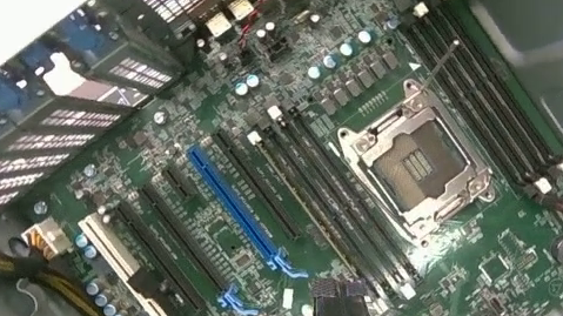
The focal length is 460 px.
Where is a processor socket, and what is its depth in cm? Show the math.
Location: (414, 158)
Edges: (383, 116), (452, 214)
Apparent span = sqrt((452 - 383)^2 + (214 - 116)^2) = 120 px
Real span: about 8.2 cm
Depth = focal length * real span / apparent span = 460 * 8.2 / 120 = 31.4 cm
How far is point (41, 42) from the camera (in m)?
0.190
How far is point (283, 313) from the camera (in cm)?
31.8
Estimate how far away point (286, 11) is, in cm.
30.9
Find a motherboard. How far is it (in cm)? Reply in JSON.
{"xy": [352, 135], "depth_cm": 31.2}
